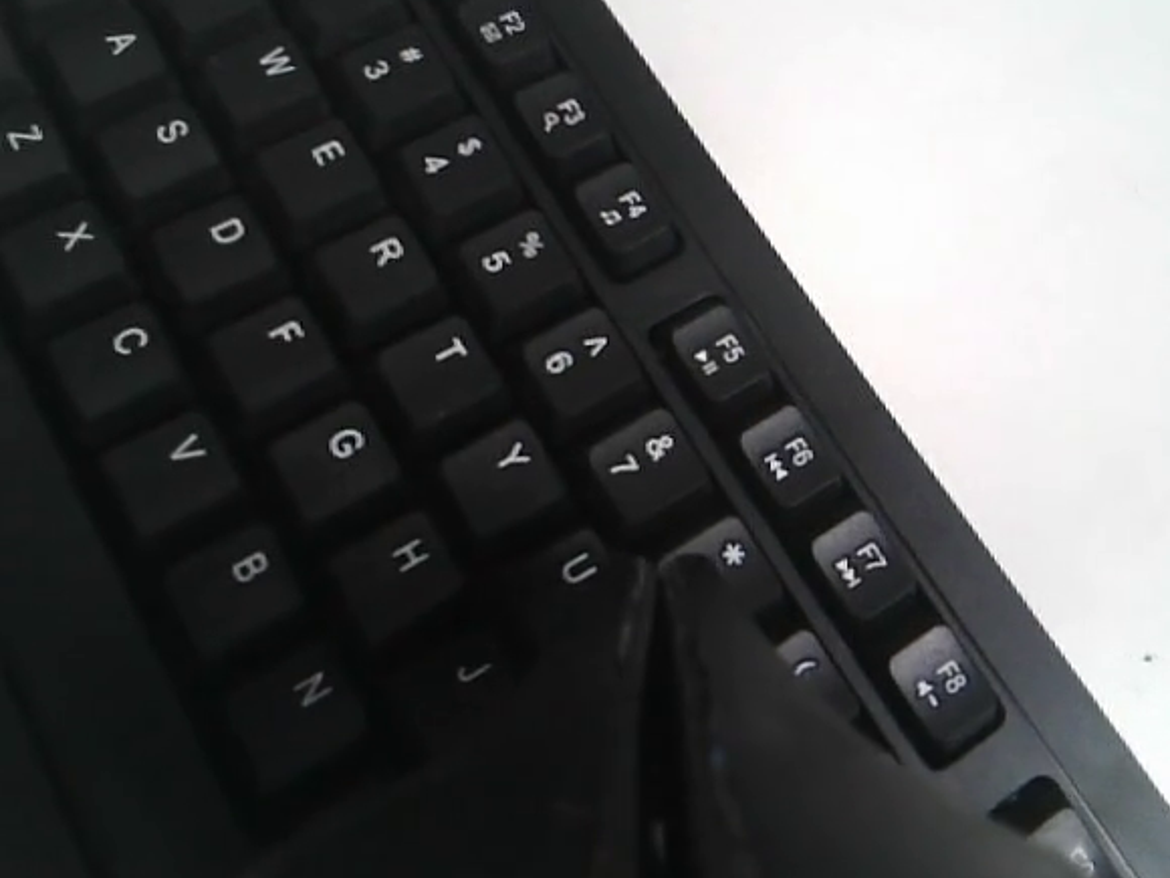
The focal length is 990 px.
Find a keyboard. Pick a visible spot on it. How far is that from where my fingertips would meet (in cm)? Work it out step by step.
Where the fingertips would meet: pixel (656, 680), depth ~ 12.0 cm
Keyboard: pixel (400, 321), depth ~ 14.9 cm
Ahead = object depth - fingertip depth = 14.9 - 12.0 = 2.9 cm
Right of the fingertips ~ -3.8 cm
Down from the fingertips ~ -4.6 cm
Total distance = sqrt(ahead**2 + right**2 + down**2) = sqrt(2.9**2 + (-3.8)**2 + (-4.6)**2) = 6.6 cm
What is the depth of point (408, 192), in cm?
15.5
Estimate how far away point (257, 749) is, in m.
0.13
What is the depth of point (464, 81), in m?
0.16
